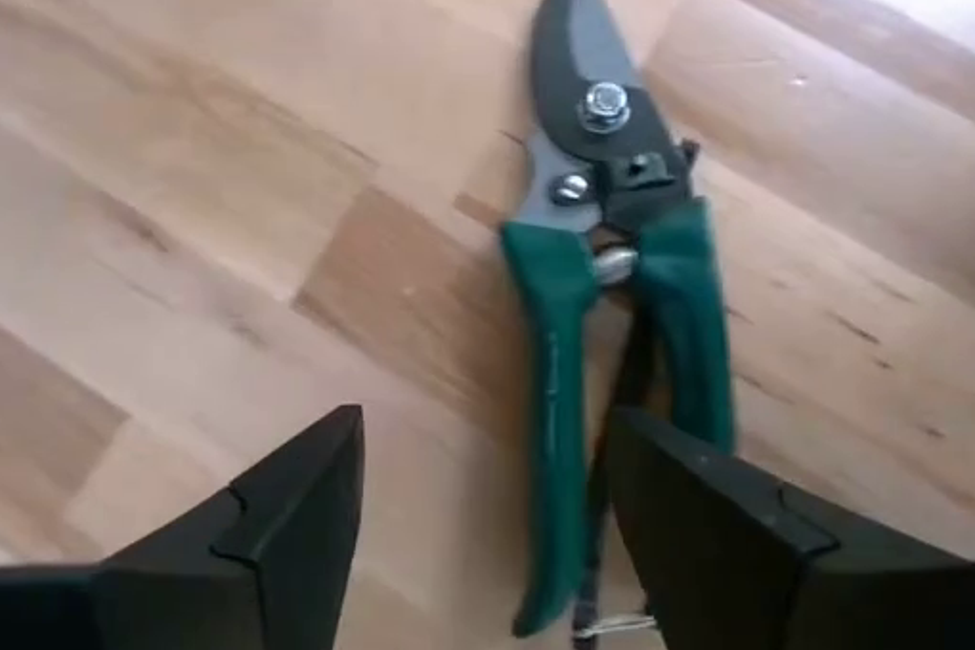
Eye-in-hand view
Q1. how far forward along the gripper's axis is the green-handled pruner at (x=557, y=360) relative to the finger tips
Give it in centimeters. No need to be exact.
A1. about 3 centimeters

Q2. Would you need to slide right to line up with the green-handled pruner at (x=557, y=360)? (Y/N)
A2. Y

